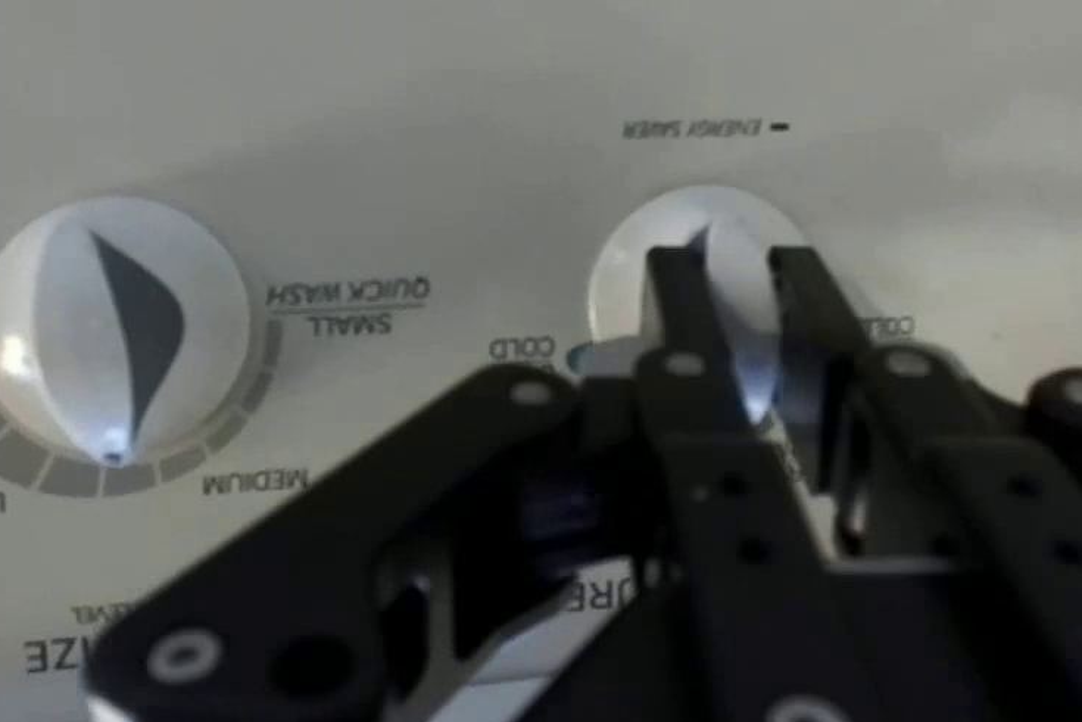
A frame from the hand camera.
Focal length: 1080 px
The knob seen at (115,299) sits 5.8 inches from the camera.
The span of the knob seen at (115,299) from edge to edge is 1.5 inches.
